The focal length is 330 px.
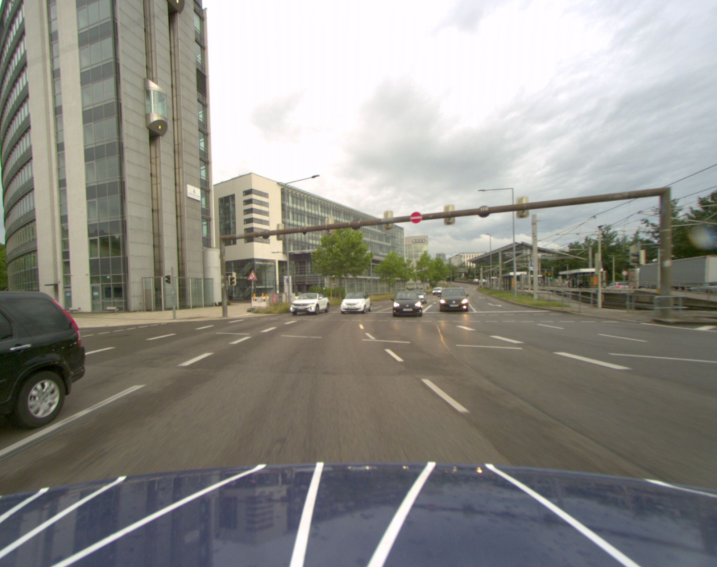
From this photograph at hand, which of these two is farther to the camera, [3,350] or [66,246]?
[66,246]

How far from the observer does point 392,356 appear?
8298 millimetres

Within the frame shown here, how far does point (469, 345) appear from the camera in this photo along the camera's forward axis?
982 centimetres

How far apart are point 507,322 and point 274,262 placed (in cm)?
5382

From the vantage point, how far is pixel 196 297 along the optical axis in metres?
33.7

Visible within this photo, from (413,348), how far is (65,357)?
774cm

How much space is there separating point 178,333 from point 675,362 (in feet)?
49.5

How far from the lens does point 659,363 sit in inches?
291

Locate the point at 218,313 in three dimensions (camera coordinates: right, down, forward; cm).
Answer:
(-1088, 237, 2427)

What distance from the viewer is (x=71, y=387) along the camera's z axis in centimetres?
403

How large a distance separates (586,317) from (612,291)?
30076mm

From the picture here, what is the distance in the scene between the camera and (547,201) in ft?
52.6

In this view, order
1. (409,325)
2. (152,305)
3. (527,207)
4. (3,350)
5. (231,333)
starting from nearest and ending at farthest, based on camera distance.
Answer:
1. (3,350)
2. (231,333)
3. (409,325)
4. (527,207)
5. (152,305)

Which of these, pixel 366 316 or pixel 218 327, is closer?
pixel 218 327

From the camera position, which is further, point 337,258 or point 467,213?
point 337,258

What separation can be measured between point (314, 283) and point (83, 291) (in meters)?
39.1

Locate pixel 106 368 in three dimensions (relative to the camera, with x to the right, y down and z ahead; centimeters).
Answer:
(-596, 200, 704)

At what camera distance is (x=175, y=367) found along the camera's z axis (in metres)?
7.22

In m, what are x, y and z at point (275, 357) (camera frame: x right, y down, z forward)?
(-2.17, 1.92, 8.24)

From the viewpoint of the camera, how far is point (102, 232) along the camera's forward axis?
1085 inches

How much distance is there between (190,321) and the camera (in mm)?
18350

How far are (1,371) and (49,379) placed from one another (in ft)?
2.94

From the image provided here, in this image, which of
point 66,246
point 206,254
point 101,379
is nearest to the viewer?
point 101,379
